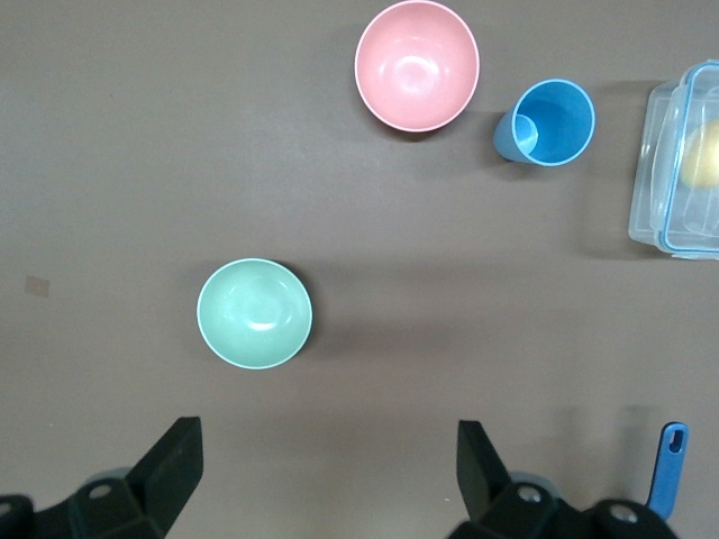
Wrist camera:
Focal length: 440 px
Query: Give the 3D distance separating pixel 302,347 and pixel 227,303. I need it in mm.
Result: Approx. 112 millimeters
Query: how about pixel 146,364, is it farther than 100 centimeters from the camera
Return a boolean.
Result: False
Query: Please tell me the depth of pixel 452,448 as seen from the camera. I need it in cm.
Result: Approx. 59.9 centimeters
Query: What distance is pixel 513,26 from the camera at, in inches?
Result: Approx. 20.0 inches
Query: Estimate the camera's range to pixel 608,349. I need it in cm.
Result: Approx. 57.7 centimeters
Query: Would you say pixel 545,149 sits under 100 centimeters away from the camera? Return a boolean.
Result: True
